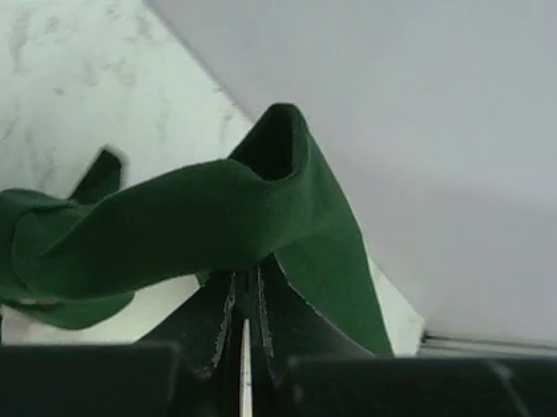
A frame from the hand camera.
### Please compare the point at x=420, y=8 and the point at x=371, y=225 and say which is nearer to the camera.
Of the point at x=420, y=8 and the point at x=371, y=225, the camera is closer to the point at x=420, y=8.

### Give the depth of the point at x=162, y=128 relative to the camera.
The z-distance from the camera to the point at x=162, y=128 is 62.6 centimetres.

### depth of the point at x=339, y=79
The scene depth at the point at x=339, y=79 is 61.7 centimetres.

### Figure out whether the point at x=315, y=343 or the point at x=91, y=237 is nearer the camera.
Between the point at x=91, y=237 and the point at x=315, y=343, the one that comes first in depth is the point at x=315, y=343.

